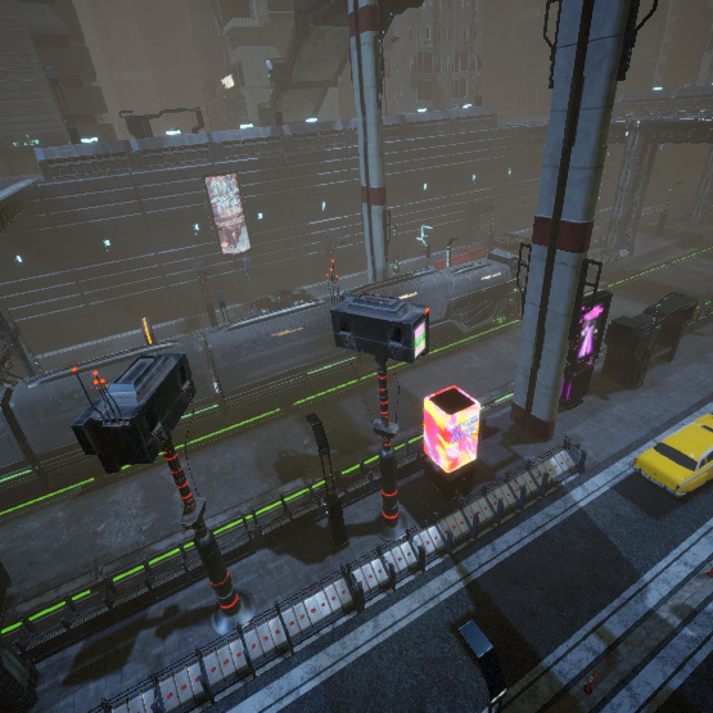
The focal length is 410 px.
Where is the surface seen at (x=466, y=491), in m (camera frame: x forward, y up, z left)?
(17.30, -5.59, -4.61)

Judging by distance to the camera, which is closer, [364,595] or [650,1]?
[364,595]

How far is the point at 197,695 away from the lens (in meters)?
11.9

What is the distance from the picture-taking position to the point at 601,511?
52.9 ft

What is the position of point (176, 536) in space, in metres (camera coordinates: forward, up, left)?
(17.22, -7.40, 7.42)

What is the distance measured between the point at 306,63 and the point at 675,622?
41.3 m

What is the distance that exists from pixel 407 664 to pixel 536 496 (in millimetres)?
8084

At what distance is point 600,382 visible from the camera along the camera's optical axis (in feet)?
76.1

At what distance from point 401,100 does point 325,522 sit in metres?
56.6

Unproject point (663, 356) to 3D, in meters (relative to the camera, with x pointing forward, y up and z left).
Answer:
(24.46, 0.03, -18.29)

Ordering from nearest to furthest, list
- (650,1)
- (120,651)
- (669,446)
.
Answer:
(120,651) < (669,446) < (650,1)

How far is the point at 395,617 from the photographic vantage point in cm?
1348

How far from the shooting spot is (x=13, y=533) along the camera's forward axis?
746 inches

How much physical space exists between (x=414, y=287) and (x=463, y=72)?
43.9 metres

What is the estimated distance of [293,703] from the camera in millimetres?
11777

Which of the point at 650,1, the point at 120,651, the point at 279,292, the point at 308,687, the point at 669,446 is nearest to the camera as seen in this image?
the point at 308,687

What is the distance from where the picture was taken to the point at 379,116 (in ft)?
77.2

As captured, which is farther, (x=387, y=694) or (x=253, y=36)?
(x=253, y=36)

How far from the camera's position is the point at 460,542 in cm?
1536

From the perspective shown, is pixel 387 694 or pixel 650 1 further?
pixel 650 1

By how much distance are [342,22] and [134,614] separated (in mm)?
36287

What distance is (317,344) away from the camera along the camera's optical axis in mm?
26212

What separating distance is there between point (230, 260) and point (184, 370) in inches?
1110
